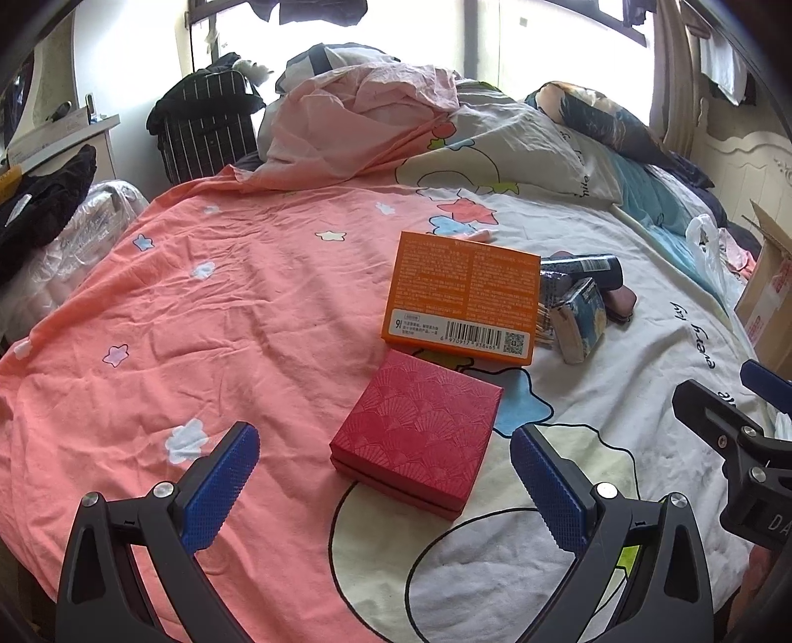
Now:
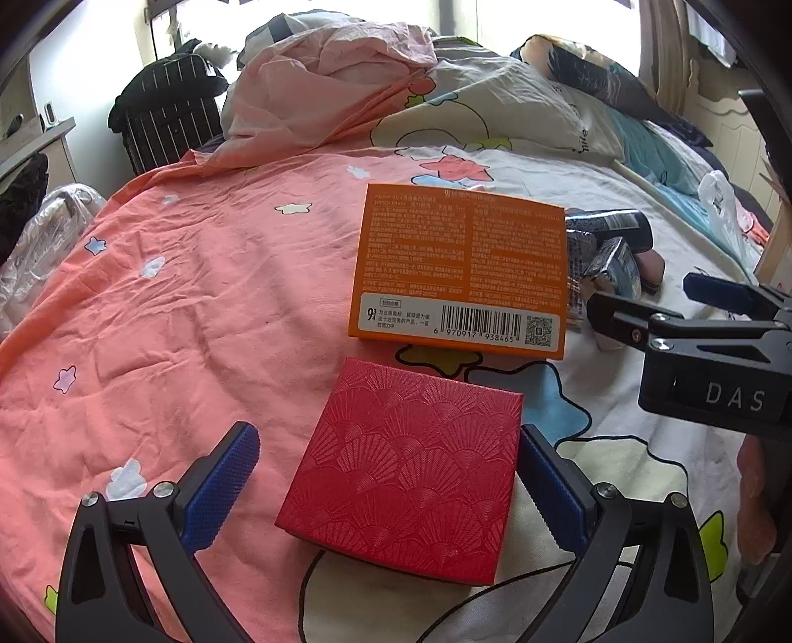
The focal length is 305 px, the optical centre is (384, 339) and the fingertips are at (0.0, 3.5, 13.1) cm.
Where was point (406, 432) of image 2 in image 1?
[423, 398]
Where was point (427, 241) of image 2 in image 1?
[440, 276]
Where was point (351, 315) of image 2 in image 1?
[384, 323]
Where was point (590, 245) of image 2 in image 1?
[565, 283]
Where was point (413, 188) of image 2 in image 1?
[433, 237]
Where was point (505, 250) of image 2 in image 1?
[493, 286]
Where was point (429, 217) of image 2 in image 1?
[443, 260]
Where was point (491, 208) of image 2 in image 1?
[486, 256]
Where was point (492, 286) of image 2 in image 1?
[482, 310]
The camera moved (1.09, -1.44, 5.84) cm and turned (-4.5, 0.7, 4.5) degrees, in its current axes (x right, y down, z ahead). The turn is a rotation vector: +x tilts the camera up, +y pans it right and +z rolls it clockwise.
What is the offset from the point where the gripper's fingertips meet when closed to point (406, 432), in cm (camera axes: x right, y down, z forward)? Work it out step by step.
Match in image 1: (423, 398)
Lens distortion: small
With the camera's turn undone = (423, 398) rotated by (4.5, -0.7, -4.5) degrees = (422, 370)
Parallax in y = 370 − 432 = -62 px
Pixels from centre = 370 − 339 = 31 px
Depth = (focal length × move down − pixels from centre × move ahead) / parallax = (305 × (-1.44) − 31 × 5.84) / (-62) = (-439.2 − 181.04) / (-62) = -620.24 / (-62) = 10.0 cm
Right of the camera ≈ 0.8 cm
Down from the camera ≈ 3.2 cm
From the fingertips = (right, down, depth) − fingertips = (0.8, 3.2, 10.0) − (0.0, 3.5, 13.1) = (0.8, -0.3, -3.1) cm
Between the fingers? maybe
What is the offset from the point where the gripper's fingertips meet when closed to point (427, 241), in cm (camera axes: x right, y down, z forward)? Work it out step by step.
Match in image 1: (440, 276)
Lens distortion: small
With the camera's turn undone = (440, 276) rotated by (4.5, -0.7, -4.5) degrees = (431, 247)
Parallax in y = 247 − 241 = 6 px, too small to triangulate
Estimated depth ≈ 12.9 cm
Right of the camera ≈ 1.9 cm
Down from the camera ≈ -4.3 cm
From the fingertips = (right, down, depth) − fingertips = (1.9, -4.3, 12.9) − (0.0, 3.5, 13.1) = (1.9, -7.8, -0.2) cm
Between the fingers? no
